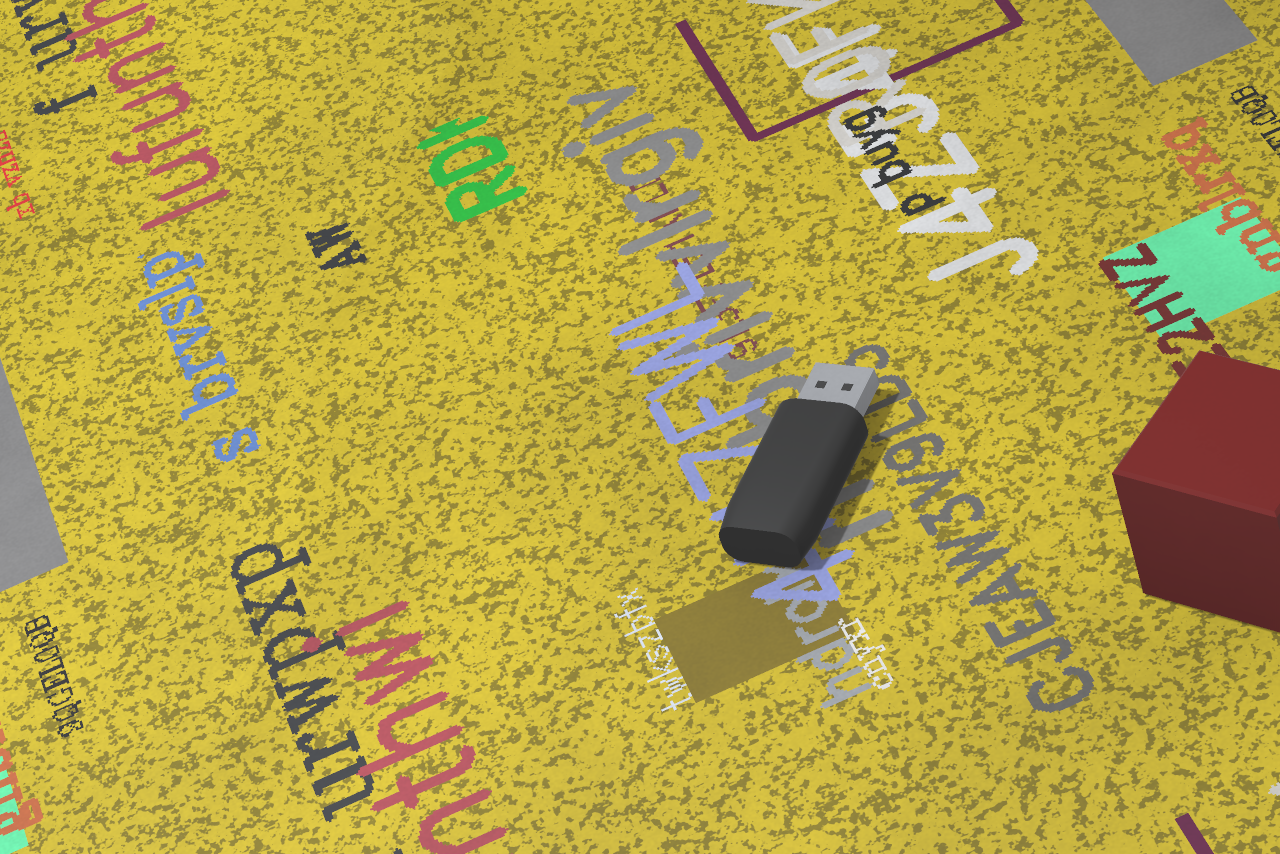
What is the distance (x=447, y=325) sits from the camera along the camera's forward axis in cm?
77.4

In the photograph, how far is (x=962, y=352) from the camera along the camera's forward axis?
72.8cm

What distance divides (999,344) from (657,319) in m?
0.07

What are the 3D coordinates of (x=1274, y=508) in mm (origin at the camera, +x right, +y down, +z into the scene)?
(103, 13, 636)

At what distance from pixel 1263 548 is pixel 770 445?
10.4 centimetres

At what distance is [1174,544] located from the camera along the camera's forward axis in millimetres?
657

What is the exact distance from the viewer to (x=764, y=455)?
0.71 meters

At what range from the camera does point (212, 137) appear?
839 millimetres

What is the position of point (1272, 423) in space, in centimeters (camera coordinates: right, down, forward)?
(10.5, -0.1, 65.0)

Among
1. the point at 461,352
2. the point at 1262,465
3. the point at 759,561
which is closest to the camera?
the point at 1262,465

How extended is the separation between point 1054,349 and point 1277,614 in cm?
8.7

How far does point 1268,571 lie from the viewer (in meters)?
0.65

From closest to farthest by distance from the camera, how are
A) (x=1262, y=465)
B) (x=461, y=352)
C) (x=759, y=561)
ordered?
(x=1262, y=465), (x=759, y=561), (x=461, y=352)

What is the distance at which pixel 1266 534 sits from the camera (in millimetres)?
640

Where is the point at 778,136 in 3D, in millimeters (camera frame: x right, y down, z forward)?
(28, -58, 788)

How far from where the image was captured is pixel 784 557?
2.289 ft

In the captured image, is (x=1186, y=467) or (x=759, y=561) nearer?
(x=1186, y=467)

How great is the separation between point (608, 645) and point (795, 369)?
72 mm

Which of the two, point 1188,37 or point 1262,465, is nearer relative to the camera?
point 1262,465

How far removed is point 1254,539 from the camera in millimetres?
643

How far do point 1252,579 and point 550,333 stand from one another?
16.9 cm

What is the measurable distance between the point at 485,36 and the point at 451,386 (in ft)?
0.36

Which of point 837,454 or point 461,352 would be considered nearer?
point 837,454
